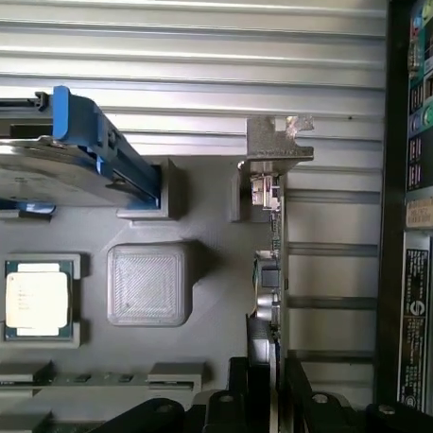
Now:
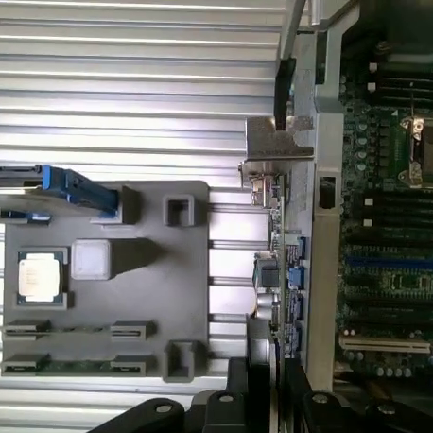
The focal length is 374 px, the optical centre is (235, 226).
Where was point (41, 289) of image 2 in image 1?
[40, 317]
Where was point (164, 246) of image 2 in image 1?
[222, 252]
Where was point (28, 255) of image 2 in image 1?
[21, 266]
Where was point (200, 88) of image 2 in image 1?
[273, 22]
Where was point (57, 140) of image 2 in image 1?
hidden
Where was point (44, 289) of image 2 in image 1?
[45, 317]
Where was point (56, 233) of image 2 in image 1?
[63, 232]
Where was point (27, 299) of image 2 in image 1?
[19, 332]
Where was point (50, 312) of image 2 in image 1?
[53, 351]
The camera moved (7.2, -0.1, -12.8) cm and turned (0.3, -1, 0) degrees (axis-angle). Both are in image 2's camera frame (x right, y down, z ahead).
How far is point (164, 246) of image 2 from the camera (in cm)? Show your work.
In image 1: (222, 252)
Lens distortion: small
Corrected for the turn = (222, 252) rotated by (-0.3, 1, 0) degrees = (229, 254)
Disparity in x = 229 − 164 = 65 px
Pixels from centre = 229 − 235 = -6 px
Depth = (focal length × move right − pixels from centre × move ahead) ÷ disparity = (374 × 7.2 − (-6) × (-12.8)) ÷ 65 = (2692.8 − 76.8) ÷ 65 = 2616 ÷ 65 = 40.2 cm
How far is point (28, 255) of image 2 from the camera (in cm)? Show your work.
In image 1: (21, 266)
Lens distortion: small
Corrected for the turn = (21, 266) rotated by (-0.3, 1, 0) degrees = (29, 268)
Disparity in y = 268 − 255 = 13 px
Pixels from centre = 268 − 226 = 42 px
Depth = (focal length × move down − pixels from centre × move ahead) ÷ disparity = (374 × (-0.1) − 42 × (-12.8)) ÷ 13 = (-37.4 − (-537.6)) ÷ 13 = 500.2 ÷ 13 = 38.5 cm
